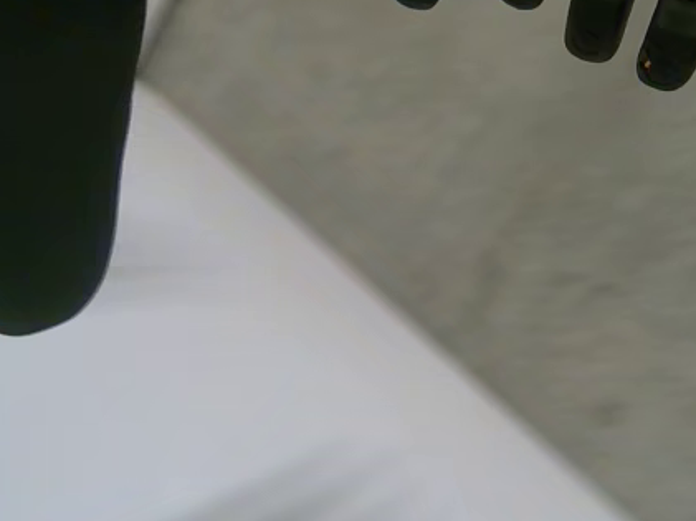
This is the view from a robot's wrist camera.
- What distance separates the surface at x=316, y=500 from the camera? No need to be exact. Tell me briefly.
- Around 46 centimetres.
- Between the surface at x=174, y=17 and the surface at x=505, y=7, which is further from where the shot was taken? Tell me briefly.
- That's the surface at x=174, y=17.
- Find the real distance, not the image one, between the surface at x=174, y=17 and the surface at x=505, y=7. No need to be exact. Tell me briefly.
- About 49 centimetres apart.
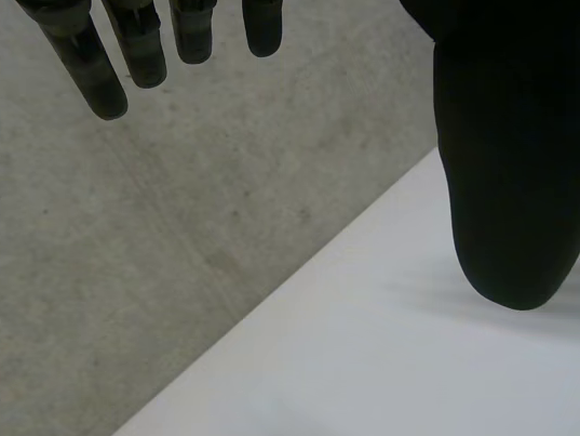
- What distance separates the surface at x=56, y=385 from the camera? No need to be exact. Tell me briefly.
- Around 59 centimetres.
- Between the surface at x=383, y=111 and the surface at x=67, y=328, which is further from where the shot was taken? Tell me briefly.
- That's the surface at x=383, y=111.
- Find the real distance, not the image one, between the surface at x=373, y=242 and the surface at x=56, y=385. No need to be exact. Tell me briefly.
- About 53 centimetres apart.
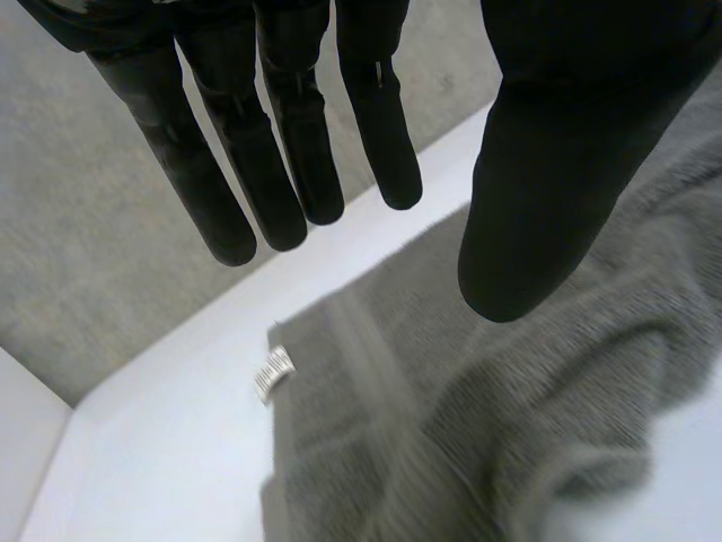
- What distance separates the surface at x=345, y=101 from the camera? No need to be exact. Tell me briefly.
- Around 70 centimetres.
- Between the surface at x=38, y=456 and the surface at x=58, y=261, which is further from where the shot was taken? Tell me briefly.
- That's the surface at x=58, y=261.
- Find the real distance, not the image one, between the surface at x=210, y=307 and the surface at x=38, y=456. No need to be exact. Tell me briefly.
- About 27 centimetres apart.
